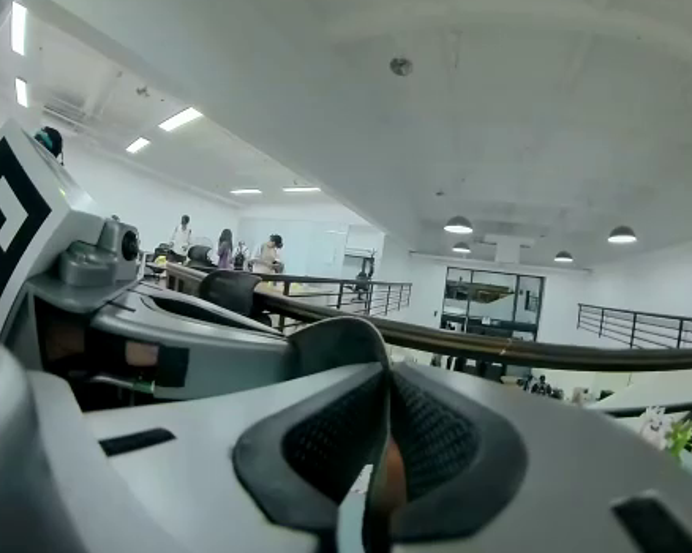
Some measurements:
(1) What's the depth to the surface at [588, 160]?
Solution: Roughly 2.107 metres.
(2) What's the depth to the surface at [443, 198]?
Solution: Roughly 4.492 metres.
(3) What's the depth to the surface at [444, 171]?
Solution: Roughly 3.600 metres.
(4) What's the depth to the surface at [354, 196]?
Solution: Roughly 3.543 metres.
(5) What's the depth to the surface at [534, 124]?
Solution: Roughly 2.023 metres.
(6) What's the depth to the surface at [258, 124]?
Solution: Roughly 1.869 metres.
